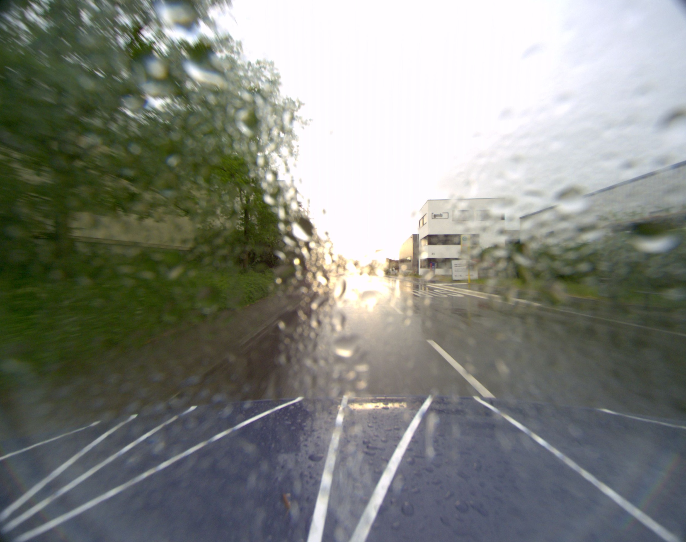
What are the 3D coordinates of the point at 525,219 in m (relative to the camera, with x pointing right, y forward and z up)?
(17.28, 23.68, 4.90)

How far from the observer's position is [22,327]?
368 cm

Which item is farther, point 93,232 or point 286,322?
point 93,232

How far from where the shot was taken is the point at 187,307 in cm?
663

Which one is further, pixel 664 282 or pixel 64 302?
pixel 664 282

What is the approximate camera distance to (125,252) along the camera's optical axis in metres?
10.8

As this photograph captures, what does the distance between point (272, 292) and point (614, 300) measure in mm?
13253

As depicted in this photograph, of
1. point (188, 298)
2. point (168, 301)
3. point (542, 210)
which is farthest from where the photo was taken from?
point (542, 210)

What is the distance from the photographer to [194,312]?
6890mm

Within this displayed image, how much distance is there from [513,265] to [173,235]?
878 inches

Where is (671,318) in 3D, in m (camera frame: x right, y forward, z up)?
(8.90, 6.74, -1.28)

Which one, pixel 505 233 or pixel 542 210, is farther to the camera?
pixel 505 233

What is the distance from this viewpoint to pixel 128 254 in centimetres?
1088

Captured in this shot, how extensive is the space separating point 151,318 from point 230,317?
274 centimetres

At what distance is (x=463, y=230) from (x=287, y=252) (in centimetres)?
2998

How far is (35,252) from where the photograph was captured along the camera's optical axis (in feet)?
21.6

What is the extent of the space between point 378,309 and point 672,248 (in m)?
10.3

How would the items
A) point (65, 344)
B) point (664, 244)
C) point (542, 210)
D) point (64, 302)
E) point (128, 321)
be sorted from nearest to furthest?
point (65, 344)
point (64, 302)
point (128, 321)
point (664, 244)
point (542, 210)

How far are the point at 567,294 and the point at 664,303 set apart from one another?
10.4 feet

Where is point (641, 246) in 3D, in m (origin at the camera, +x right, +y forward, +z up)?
(11.21, 9.33, 0.93)

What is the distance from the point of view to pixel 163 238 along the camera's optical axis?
12572mm

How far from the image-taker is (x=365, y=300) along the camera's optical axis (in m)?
12.7

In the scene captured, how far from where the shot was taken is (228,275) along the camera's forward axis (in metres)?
12.9
